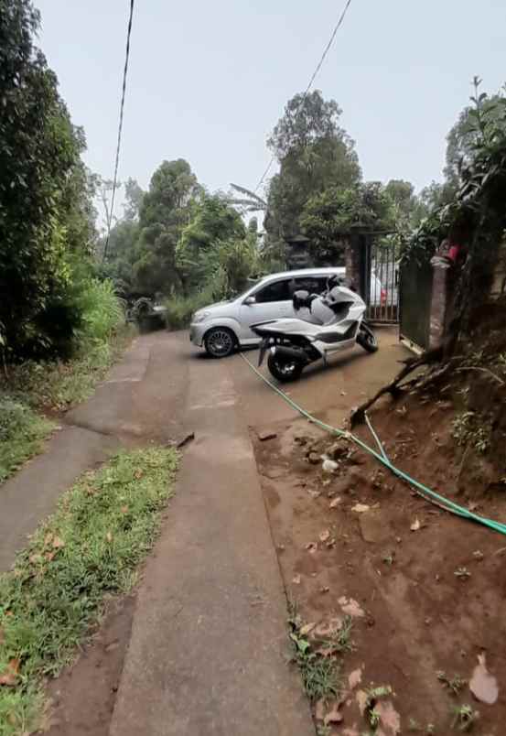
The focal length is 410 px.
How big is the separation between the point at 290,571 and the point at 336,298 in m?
4.77

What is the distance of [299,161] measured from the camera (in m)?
16.8

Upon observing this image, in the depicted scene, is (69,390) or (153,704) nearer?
(153,704)

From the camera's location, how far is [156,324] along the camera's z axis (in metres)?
16.2

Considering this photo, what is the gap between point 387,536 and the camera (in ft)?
7.97

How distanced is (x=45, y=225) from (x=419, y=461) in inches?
205

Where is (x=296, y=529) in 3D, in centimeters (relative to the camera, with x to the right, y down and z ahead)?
(29, 107, 271)

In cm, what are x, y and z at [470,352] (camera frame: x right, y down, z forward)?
(177, -12, 334)

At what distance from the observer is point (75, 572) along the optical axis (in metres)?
2.35

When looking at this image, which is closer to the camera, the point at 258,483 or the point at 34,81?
the point at 258,483

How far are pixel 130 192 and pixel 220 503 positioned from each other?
54.0 meters

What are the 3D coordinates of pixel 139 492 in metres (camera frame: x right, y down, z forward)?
(-0.89, 0.97, 3.22)

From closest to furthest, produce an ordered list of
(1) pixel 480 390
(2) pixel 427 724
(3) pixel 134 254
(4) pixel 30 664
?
(2) pixel 427 724, (4) pixel 30 664, (1) pixel 480 390, (3) pixel 134 254

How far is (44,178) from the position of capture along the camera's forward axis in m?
5.11

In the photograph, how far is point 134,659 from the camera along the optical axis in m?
1.83

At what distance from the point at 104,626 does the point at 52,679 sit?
0.29 meters

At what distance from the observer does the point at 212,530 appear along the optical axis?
2.74 meters

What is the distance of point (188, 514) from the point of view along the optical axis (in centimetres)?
294

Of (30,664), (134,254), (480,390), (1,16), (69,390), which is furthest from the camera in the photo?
(134,254)

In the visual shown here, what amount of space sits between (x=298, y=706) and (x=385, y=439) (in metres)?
2.25

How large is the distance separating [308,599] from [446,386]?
82.4 inches

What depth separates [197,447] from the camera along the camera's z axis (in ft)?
13.7

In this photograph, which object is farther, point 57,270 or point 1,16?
point 57,270
